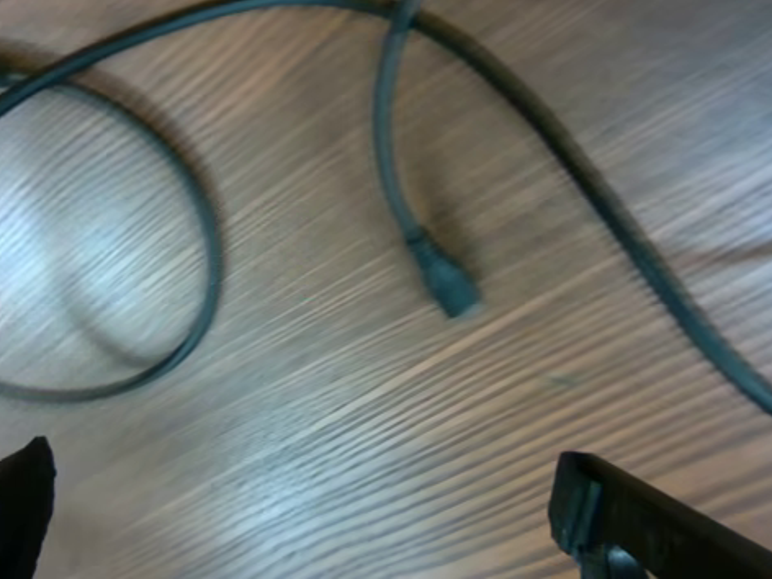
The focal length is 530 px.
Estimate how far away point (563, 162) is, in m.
0.182
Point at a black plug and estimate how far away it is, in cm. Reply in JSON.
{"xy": [448, 282], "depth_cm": 20.3}
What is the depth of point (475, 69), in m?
0.174
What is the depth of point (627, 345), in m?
0.206
